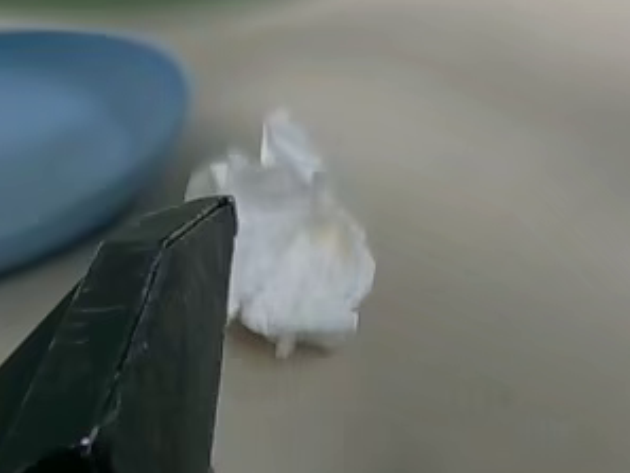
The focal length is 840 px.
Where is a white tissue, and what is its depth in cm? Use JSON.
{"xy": [304, 259], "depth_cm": 25.2}
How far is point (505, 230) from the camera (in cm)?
29.0
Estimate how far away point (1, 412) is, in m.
0.062
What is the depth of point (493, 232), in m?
0.289
